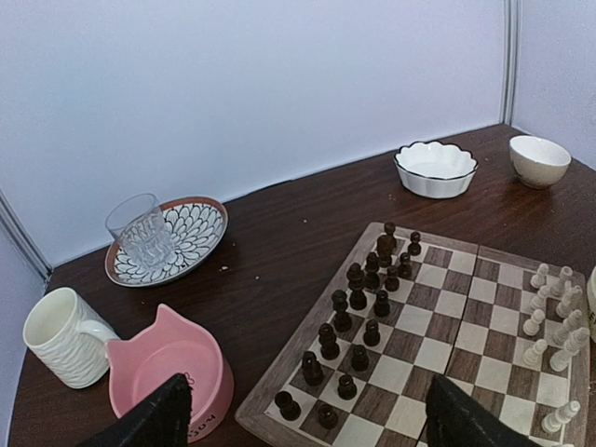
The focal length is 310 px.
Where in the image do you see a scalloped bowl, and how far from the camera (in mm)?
(435, 168), 522 mm

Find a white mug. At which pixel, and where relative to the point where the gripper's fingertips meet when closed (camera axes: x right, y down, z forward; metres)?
(65,335), offset (-0.256, 0.055, 0.158)

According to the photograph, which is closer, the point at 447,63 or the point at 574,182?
the point at 574,182

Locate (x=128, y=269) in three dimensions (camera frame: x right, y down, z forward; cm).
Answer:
(-27.0, 5.6, 42.2)

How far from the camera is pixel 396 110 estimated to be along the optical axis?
0.606 meters

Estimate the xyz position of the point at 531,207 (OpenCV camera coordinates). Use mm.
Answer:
(358, -41, 412)

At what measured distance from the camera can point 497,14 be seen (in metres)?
0.542

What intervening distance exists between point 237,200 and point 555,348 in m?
0.518

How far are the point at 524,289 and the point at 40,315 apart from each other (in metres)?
0.557

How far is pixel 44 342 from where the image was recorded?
0.864 feet

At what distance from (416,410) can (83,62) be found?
24.58 inches

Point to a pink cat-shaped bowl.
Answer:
[168, 372]

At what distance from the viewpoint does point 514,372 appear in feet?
0.694

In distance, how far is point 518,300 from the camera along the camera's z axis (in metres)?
0.267

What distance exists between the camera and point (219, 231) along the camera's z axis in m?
0.450

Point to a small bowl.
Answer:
(540, 158)

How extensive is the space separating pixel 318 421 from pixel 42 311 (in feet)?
1.128

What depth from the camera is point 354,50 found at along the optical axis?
0.510 m

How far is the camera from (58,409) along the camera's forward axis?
25.6 centimetres

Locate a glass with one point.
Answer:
(168,237)

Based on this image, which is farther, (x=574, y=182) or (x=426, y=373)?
(x=574, y=182)
